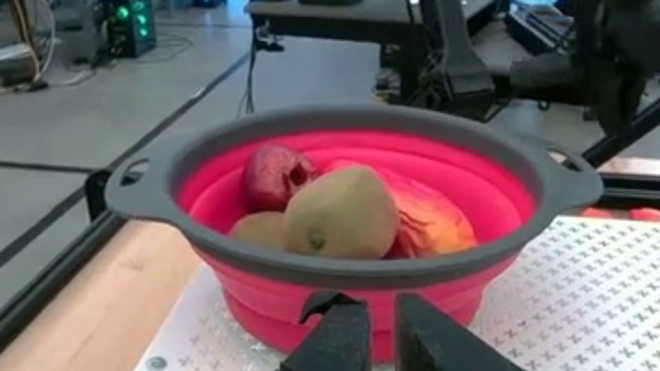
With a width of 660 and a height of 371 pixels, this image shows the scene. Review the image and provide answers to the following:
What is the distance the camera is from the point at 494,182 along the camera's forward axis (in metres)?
0.340

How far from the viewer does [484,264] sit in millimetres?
229

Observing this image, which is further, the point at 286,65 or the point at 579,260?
the point at 286,65

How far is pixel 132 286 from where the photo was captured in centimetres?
58.1

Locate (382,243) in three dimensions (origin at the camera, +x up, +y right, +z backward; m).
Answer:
(-0.026, 0.023, -0.267)

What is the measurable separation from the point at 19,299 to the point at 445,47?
20.80 inches

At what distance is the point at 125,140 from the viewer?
3314mm

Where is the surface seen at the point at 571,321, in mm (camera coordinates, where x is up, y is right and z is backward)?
(-71, 127, -313)

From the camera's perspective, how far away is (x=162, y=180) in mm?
284

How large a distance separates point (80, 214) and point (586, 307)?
2532 millimetres

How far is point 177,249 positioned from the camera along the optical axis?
0.647 metres

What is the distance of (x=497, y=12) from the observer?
1.461m

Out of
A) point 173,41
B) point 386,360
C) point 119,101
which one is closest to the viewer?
point 386,360

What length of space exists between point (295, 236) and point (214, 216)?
90 mm

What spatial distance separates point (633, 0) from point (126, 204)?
0.449 m

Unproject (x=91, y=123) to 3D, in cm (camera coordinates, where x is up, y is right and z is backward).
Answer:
(36.7, -141.8, -356.1)

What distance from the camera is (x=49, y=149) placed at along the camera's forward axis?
126.06 inches

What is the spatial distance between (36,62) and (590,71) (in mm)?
4513

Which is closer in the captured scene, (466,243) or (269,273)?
(269,273)

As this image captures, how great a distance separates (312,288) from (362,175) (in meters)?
0.065

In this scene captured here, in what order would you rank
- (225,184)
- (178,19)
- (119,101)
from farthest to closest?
1. (178,19)
2. (119,101)
3. (225,184)

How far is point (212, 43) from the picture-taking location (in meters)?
5.255

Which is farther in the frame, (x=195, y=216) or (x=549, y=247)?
(x=549, y=247)
